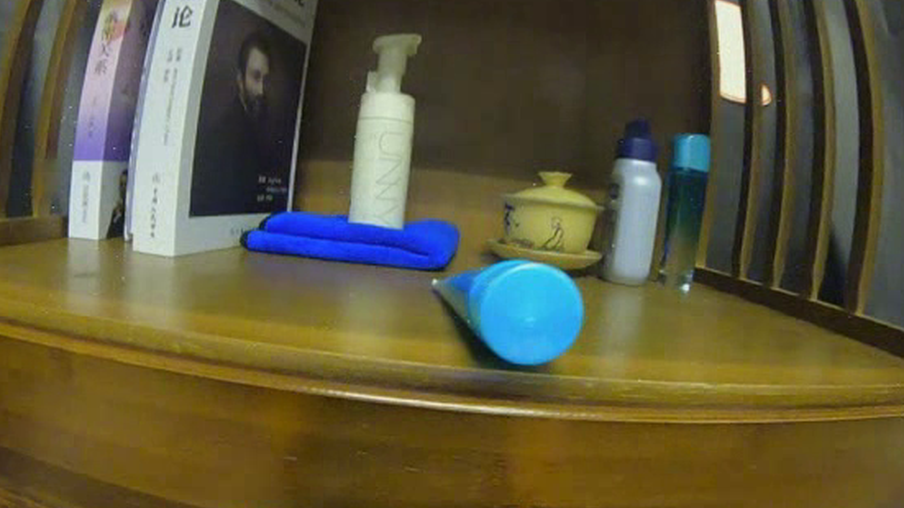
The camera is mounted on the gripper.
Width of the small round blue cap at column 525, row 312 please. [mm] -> 32
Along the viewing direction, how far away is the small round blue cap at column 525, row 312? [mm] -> 151
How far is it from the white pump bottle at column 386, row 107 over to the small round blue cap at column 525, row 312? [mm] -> 286
